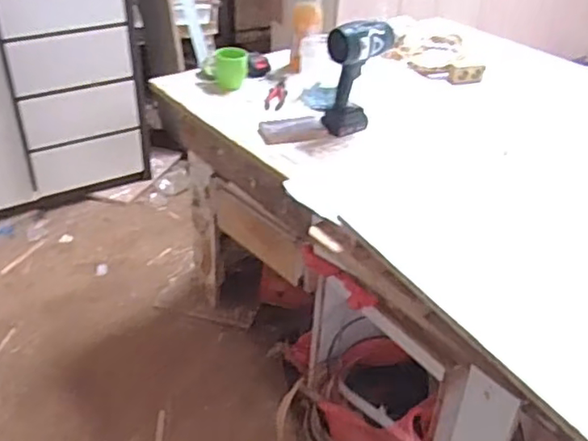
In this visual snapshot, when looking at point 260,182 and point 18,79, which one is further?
point 18,79

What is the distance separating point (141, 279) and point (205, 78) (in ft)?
3.25

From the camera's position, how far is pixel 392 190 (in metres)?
1.60

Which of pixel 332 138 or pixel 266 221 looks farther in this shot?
pixel 266 221

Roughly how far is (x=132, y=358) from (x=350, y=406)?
83.6 centimetres

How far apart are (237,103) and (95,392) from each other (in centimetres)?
103.8

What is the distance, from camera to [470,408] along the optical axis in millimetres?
1250

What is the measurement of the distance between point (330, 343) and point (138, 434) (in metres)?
0.65

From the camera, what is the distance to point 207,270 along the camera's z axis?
220.1 centimetres

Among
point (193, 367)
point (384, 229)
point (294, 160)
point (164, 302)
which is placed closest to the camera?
point (294, 160)

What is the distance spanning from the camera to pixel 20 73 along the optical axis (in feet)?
8.27

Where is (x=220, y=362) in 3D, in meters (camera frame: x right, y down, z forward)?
(-0.255, 0.489, 2.106)

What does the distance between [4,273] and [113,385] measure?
891mm

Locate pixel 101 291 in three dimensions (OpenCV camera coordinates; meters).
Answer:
(-0.759, 0.282, 2.405)

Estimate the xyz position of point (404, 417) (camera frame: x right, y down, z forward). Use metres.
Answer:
(0.261, 0.468, 1.447)

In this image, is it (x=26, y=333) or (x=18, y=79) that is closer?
(x=26, y=333)

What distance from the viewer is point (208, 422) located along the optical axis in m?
1.89

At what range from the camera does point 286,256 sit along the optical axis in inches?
67.06

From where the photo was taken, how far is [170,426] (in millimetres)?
1876

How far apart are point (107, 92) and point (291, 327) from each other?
4.512ft

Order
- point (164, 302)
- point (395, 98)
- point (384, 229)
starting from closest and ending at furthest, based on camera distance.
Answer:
point (384, 229) → point (395, 98) → point (164, 302)

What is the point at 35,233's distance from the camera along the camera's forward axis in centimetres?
274.7

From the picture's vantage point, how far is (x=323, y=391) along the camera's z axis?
1722 mm
